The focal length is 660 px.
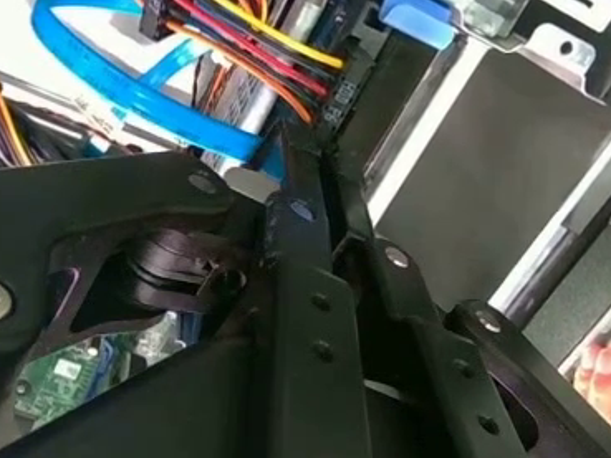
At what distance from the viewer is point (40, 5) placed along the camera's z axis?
0.502 feet

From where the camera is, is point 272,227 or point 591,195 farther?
point 591,195

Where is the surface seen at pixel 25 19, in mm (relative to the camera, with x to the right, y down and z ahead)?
(-126, -95, 285)

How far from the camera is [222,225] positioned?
110 millimetres

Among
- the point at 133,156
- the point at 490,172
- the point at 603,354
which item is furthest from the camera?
the point at 603,354

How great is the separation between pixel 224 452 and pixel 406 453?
25mm

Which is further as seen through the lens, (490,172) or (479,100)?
(479,100)

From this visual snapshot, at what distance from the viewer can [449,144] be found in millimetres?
280

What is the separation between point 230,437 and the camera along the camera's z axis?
7.3cm

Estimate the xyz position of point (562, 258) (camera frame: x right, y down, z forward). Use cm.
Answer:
(6.5, 0.8, 17.3)

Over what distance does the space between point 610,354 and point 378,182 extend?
30.6 cm

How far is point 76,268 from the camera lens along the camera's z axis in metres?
0.090

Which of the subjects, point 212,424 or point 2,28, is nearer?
point 212,424

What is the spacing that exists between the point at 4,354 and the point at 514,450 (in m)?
0.061

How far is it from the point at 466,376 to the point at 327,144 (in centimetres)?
8.1

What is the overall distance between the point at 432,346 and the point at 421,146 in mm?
84

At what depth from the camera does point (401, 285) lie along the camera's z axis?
0.118m

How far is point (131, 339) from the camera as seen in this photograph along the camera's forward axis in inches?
13.72

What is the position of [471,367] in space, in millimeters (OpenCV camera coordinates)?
(23, 20, 95)

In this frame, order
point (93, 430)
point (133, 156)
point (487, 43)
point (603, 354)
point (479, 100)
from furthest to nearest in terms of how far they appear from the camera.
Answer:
1. point (603, 354)
2. point (479, 100)
3. point (487, 43)
4. point (133, 156)
5. point (93, 430)

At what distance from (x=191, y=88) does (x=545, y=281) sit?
7.72 inches

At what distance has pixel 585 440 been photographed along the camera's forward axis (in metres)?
0.101

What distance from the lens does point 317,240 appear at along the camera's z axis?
0.112 m
